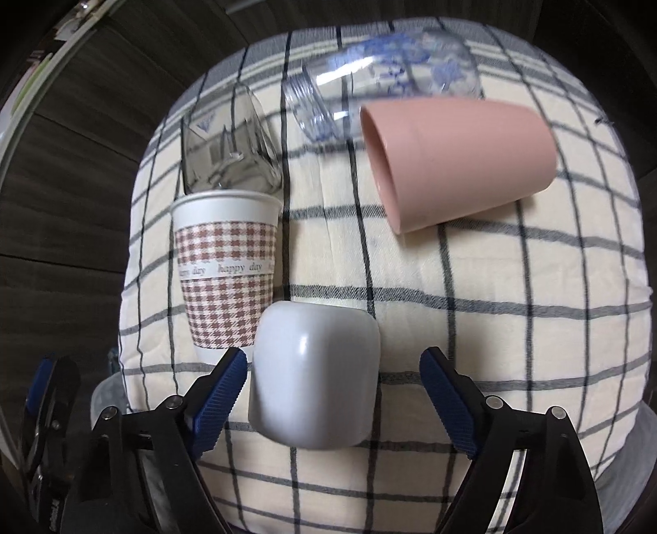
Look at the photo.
<question>Guess how far the pink cup at x=456, y=158 is from the lens. Give it in mm. Digits only.</question>
<answer>91</answer>
<question>Less than 200 mm between the lens and the checked paper cup at x=226, y=279?</question>
<answer>Yes</answer>
<question>What depth does the camera see the white cup at x=314, y=376 at? Give it in mm. Digits only.</question>
<answer>101</answer>
<question>Do you think the spot at x=178, y=277 or the spot at x=235, y=438 is closer to the camera?</question>
<answer>spot at x=235, y=438</answer>
<question>Next: depth of the spot at x=175, y=295 minus depth of the spot at x=296, y=275. Give it in mm. Digits only.</question>
<answer>28</answer>
<question>Give the depth of the spot at x=375, y=200 relative to the camera. Give it in mm. Digits only.</question>
<answer>163</answer>
